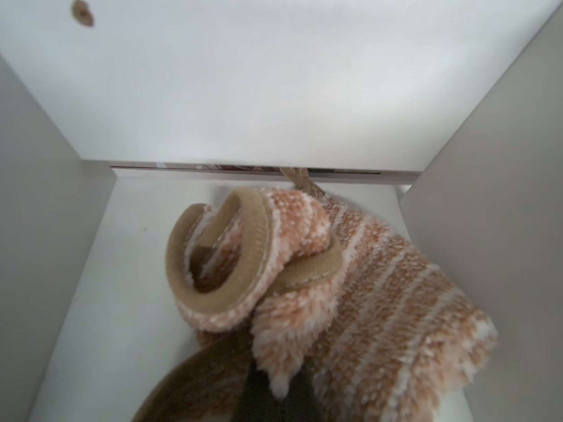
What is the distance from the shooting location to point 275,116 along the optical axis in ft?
0.315

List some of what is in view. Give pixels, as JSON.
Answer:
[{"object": "cloth", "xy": [366, 292]}]

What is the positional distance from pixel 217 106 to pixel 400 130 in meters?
0.080

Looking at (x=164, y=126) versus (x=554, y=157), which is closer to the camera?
(x=554, y=157)

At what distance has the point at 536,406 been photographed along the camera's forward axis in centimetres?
8.2

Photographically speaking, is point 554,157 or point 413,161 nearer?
point 554,157

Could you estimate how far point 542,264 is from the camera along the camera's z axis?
0.079 meters

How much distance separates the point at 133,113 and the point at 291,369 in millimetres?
103

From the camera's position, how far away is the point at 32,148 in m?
0.086

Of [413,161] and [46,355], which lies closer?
[46,355]

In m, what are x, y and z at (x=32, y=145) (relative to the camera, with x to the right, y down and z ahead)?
(-0.091, -0.023, 0.085)

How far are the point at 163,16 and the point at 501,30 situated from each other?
10.5cm

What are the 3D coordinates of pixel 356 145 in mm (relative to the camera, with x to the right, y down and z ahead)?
(35, -29, 111)

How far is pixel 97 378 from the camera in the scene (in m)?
0.094

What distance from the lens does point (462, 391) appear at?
0.363 feet

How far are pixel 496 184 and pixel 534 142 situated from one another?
1.8cm

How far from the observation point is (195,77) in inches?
3.23

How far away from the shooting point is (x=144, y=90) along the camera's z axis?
0.085m
